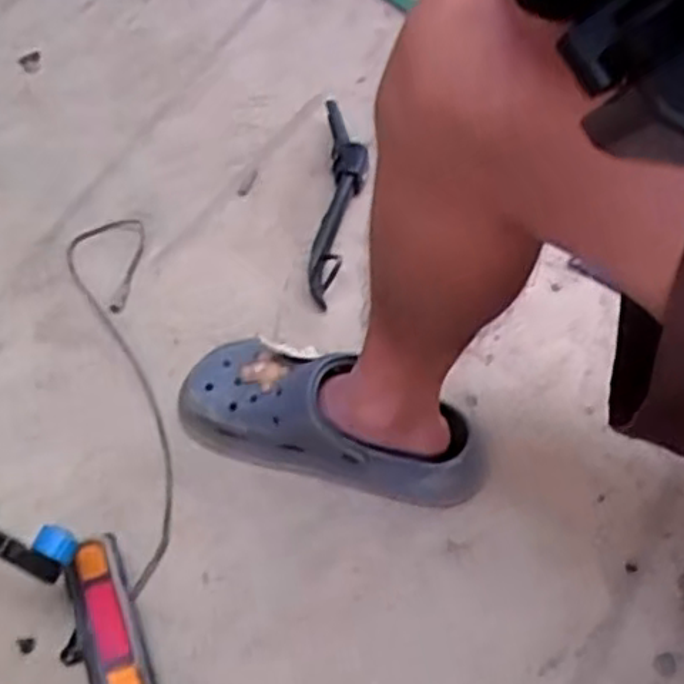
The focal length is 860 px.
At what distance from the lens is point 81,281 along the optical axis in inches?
36.85

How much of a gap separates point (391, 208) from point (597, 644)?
0.410m

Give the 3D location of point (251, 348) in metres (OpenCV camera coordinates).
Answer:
(-0.083, 0.006, 0.787)

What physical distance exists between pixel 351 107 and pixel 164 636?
0.706 meters

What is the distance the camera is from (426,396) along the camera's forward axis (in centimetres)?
65.8

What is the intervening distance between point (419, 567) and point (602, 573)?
0.147 meters

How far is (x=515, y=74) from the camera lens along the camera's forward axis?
14.32 inches

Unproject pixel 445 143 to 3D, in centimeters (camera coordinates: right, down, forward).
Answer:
(4.9, -9.4, 39.9)

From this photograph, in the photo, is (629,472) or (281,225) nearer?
(629,472)

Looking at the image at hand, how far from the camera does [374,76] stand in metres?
1.163

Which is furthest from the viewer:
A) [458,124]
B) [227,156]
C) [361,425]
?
[227,156]

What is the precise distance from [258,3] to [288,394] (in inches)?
30.85

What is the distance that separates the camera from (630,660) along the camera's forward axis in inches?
25.94

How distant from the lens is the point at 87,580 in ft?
2.285

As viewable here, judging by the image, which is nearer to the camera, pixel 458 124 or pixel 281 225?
pixel 458 124

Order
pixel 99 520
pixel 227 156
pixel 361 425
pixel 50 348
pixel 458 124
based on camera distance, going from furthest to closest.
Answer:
pixel 227 156 > pixel 50 348 > pixel 99 520 > pixel 361 425 > pixel 458 124

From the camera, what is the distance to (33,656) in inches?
27.59

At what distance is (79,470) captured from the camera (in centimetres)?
80.0

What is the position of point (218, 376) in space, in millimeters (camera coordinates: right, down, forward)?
(-110, 31, 774)

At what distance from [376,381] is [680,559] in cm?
29.7

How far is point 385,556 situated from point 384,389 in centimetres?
16.2

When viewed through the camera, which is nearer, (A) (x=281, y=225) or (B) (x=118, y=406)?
(B) (x=118, y=406)

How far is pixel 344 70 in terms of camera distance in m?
1.158
